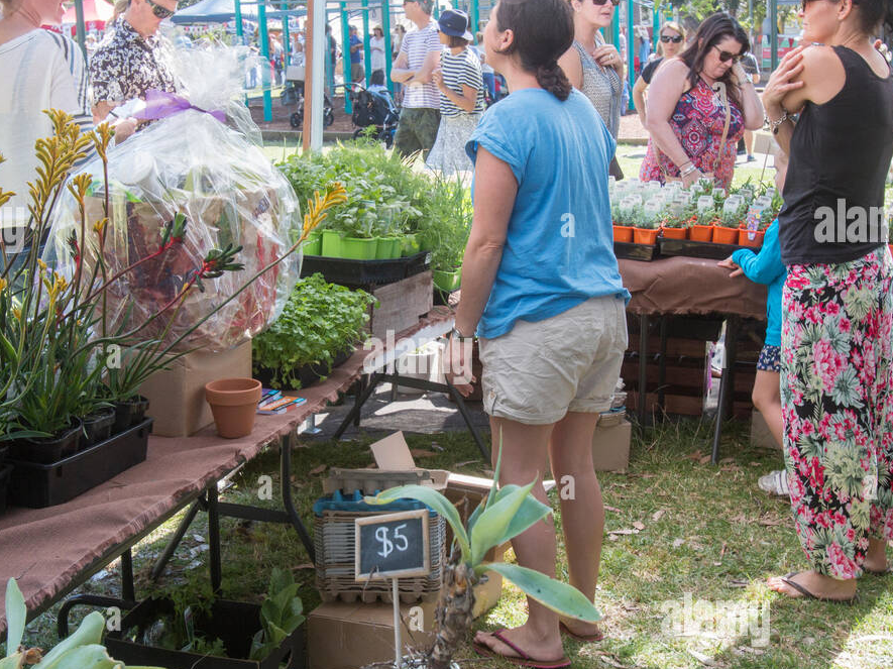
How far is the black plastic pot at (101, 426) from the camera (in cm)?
269.1
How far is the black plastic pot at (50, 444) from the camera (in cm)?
252.3
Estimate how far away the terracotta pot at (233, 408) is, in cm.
305.1
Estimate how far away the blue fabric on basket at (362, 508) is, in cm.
346.5
